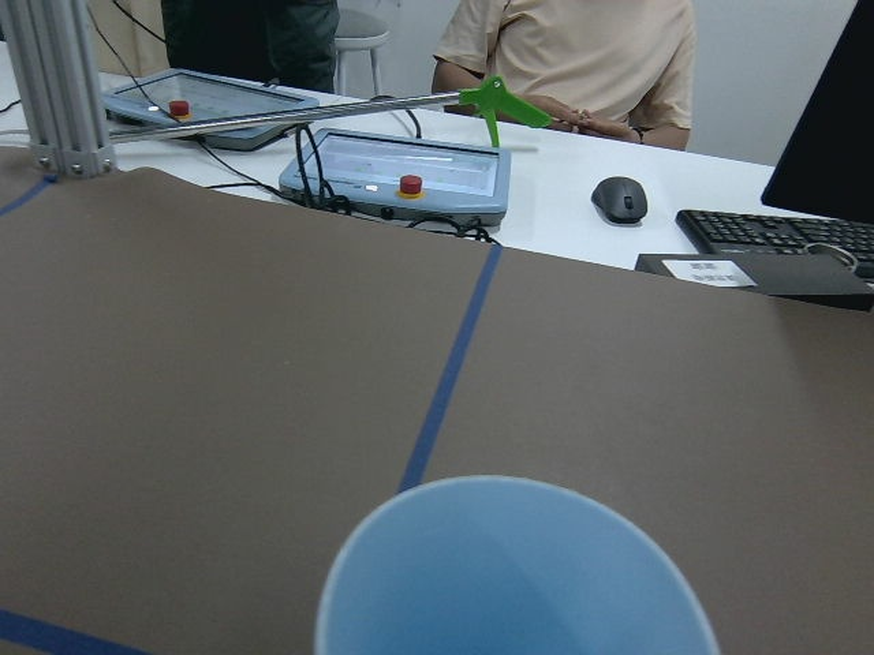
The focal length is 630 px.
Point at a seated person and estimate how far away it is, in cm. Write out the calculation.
Location: (574, 56)
Edge pixels: (435, 65), (692, 75)
Size in the image = √((692 − 435)² + (75 − 65)²) = 257 px
Actual size ≈ 56.3 cm
Depth = focal length × actual size ÷ size in the image = 630 × 56.3 ÷ 257 = 138.0 cm
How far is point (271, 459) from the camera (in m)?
0.34
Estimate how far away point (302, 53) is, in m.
1.47
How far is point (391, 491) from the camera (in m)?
0.33
